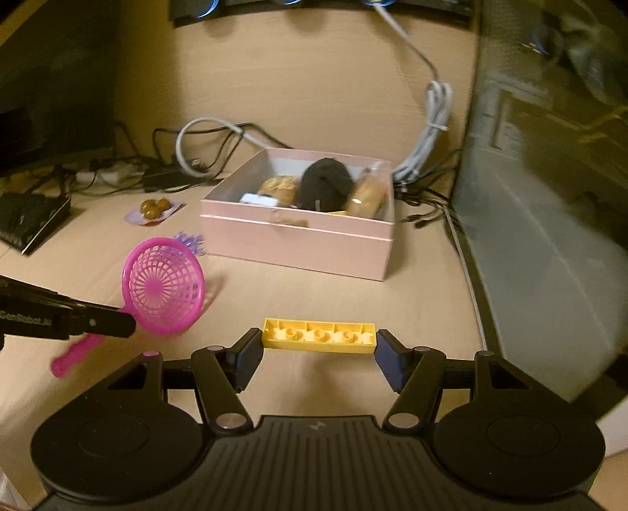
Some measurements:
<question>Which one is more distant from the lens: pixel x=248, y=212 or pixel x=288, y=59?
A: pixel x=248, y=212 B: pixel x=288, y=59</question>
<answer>B</answer>
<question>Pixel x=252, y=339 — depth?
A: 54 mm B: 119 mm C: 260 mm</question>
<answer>B</answer>
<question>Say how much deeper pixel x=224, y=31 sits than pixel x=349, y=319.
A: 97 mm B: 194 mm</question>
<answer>A</answer>
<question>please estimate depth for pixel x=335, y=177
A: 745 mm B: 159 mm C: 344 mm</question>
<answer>C</answer>
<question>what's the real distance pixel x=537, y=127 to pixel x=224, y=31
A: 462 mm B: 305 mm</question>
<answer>A</answer>
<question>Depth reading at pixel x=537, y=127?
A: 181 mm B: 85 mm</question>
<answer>A</answer>
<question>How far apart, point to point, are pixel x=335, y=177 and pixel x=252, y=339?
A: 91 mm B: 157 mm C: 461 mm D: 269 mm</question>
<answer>D</answer>
